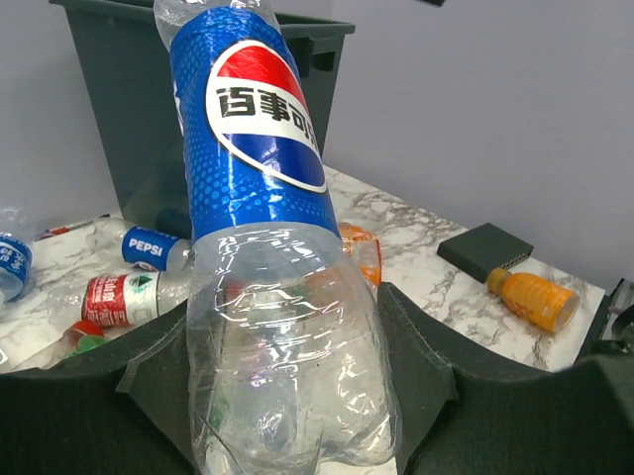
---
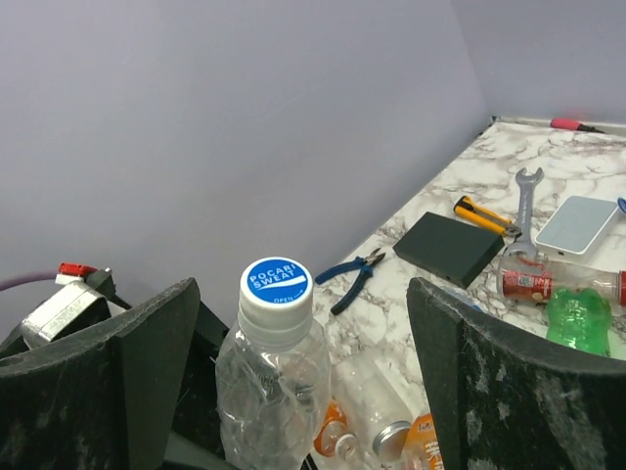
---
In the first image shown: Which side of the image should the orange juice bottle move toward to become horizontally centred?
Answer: left
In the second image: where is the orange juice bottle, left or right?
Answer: right
